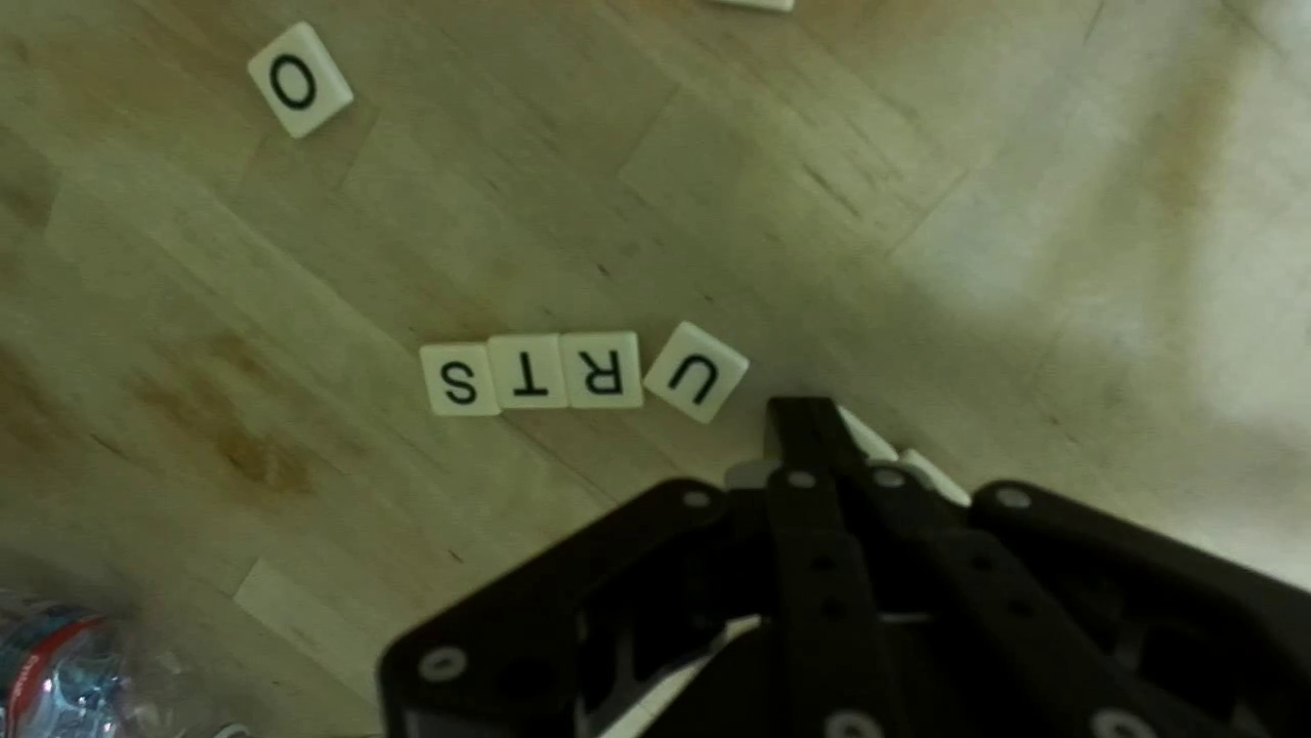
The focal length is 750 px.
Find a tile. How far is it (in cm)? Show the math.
Location: (699, 370)
Endpoints: (662, 351), (730, 394)
Apparent span = √((730 − 662)² + (394 − 351)²) = 80 px
True span ≈ 1.8 cm
Depth = focal length × true span / apparent span = 750 × 1.8 / 80 = 16.9 cm
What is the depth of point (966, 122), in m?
0.146
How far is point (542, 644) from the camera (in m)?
0.089
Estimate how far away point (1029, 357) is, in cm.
15.9
